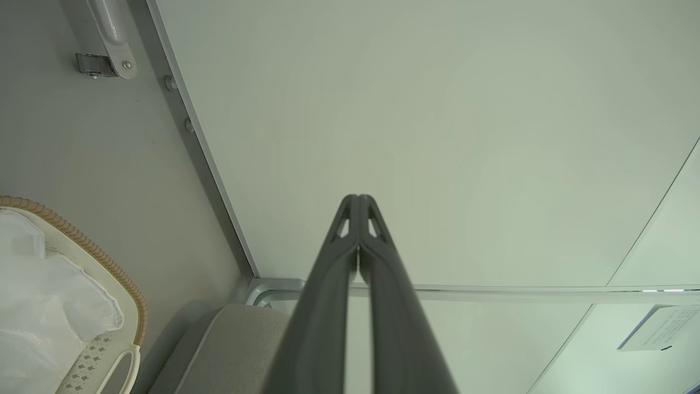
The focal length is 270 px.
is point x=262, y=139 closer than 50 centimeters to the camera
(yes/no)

No.

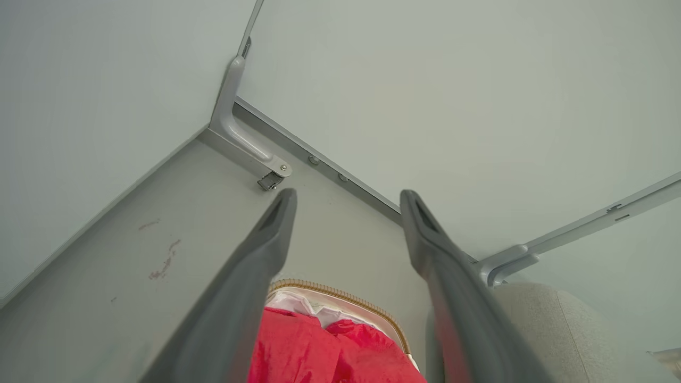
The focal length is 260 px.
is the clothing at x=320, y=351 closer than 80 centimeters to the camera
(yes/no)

Yes.

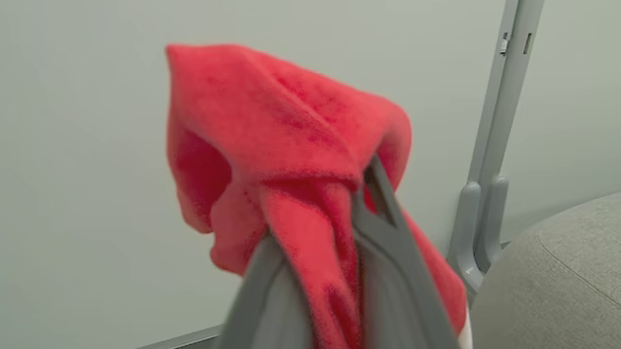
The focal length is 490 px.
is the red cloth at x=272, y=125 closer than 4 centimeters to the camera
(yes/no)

No.

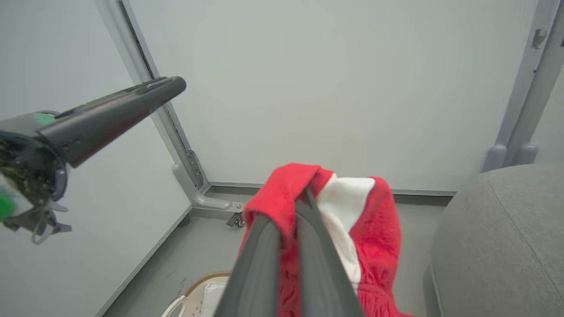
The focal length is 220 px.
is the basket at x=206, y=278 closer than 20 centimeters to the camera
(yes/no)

No.

